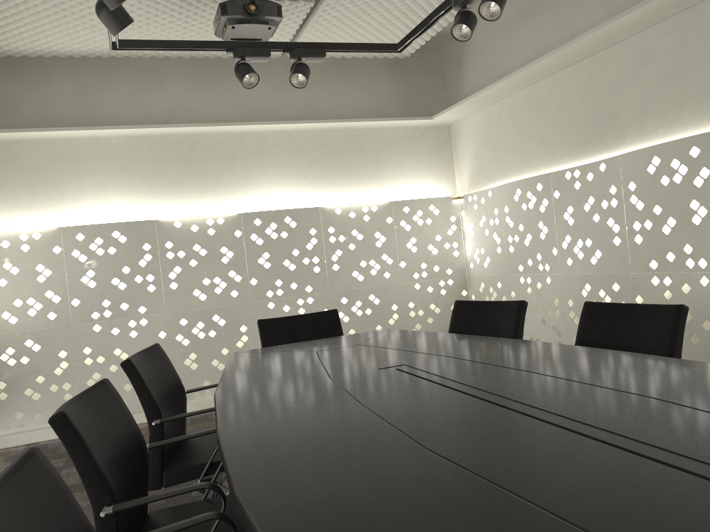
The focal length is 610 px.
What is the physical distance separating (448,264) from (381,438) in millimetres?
3892

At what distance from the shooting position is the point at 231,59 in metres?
4.59

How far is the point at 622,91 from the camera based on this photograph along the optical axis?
3378 millimetres

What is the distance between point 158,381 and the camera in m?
2.27

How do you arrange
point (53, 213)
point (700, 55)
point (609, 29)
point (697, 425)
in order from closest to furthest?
1. point (697, 425)
2. point (700, 55)
3. point (609, 29)
4. point (53, 213)

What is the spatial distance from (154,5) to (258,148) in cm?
144

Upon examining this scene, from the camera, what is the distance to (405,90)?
16.6 ft

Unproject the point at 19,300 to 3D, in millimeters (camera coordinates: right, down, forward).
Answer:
(-2235, 233, 4091)

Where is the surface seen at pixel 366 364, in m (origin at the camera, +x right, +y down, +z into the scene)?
(0.04, 0.33, 2.04)

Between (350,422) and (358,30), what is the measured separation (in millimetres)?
3325

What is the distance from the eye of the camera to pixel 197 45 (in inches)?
114

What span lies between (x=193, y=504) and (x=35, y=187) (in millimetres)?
3196

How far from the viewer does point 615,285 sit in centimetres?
359

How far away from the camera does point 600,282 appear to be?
11.7 feet

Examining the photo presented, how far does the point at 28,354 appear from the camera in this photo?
13.0 feet

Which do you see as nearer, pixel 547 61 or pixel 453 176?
pixel 547 61

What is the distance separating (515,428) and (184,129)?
12.1ft

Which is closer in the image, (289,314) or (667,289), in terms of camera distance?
(667,289)

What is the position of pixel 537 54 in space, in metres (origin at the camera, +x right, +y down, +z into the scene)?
(1.19, -1.39, 4.02)

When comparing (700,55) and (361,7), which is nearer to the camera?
(700,55)

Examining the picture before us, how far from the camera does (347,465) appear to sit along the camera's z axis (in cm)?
107

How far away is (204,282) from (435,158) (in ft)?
7.02

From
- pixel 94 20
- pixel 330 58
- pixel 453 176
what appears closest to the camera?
pixel 94 20
